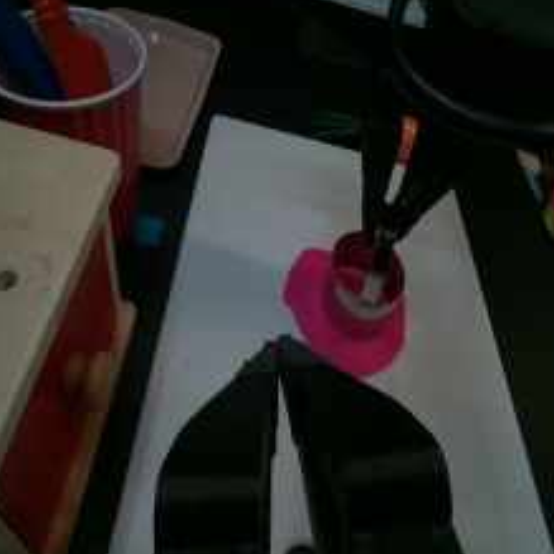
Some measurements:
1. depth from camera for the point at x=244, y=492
Around 3 inches
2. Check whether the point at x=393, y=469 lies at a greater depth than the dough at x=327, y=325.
No
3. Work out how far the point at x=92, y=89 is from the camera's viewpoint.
Around 11 inches
